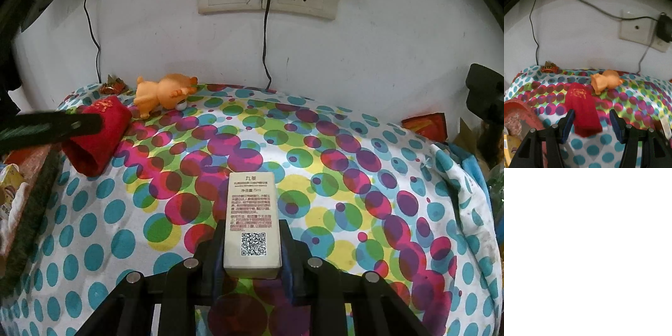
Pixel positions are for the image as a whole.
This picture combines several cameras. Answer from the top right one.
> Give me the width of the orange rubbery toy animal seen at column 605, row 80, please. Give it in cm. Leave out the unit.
4.3
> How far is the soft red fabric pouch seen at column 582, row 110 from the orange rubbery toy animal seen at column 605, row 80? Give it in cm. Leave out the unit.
8.7
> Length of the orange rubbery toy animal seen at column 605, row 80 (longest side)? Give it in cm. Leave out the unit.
7.3
